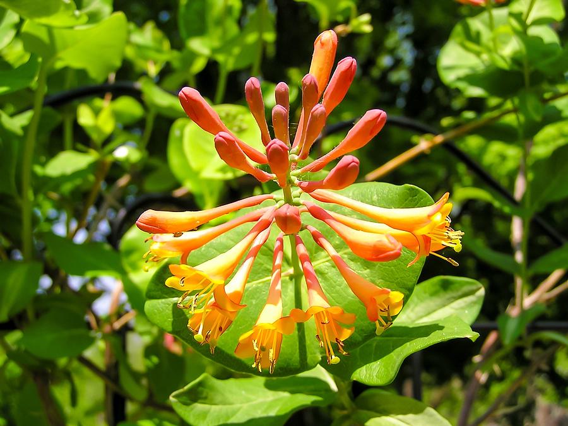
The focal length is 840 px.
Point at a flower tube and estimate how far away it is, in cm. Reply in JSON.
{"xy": [269, 321], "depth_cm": 24.1}
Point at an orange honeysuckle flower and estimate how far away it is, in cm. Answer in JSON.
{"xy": [408, 221], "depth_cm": 24.5}
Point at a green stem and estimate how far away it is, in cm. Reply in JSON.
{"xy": [29, 163], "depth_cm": 34.9}
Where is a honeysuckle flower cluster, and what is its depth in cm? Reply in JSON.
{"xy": [285, 214], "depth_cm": 23.3}
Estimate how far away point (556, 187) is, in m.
0.394
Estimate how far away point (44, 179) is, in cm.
39.0
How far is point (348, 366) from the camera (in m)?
0.268
